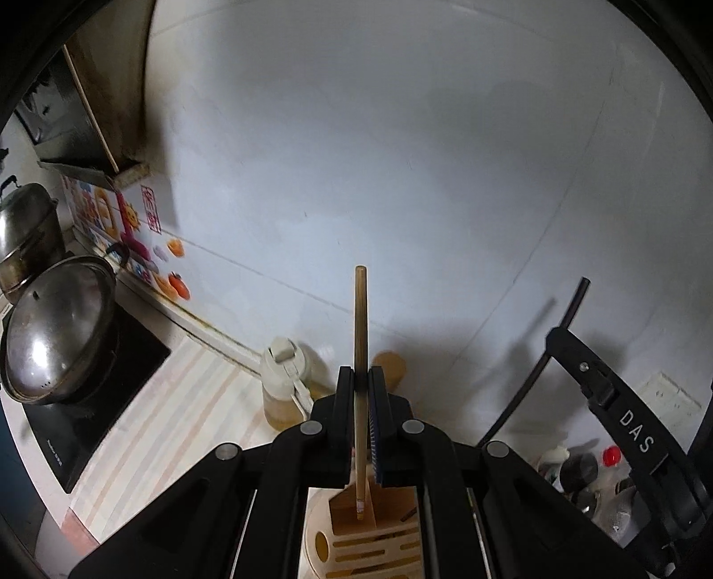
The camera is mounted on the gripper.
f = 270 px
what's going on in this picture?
a black gripper is at a kitchen counter with a light wooden stick between its jaws, with cookware and containers around and a pale tiled wall behind.
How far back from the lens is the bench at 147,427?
Roughly 31.6 cm.
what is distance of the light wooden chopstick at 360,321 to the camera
Around 12.9 cm.
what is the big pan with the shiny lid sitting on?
it's sitting on a flat black cooktop.
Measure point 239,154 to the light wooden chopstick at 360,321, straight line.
20.2 cm
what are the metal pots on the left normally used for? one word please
cooking
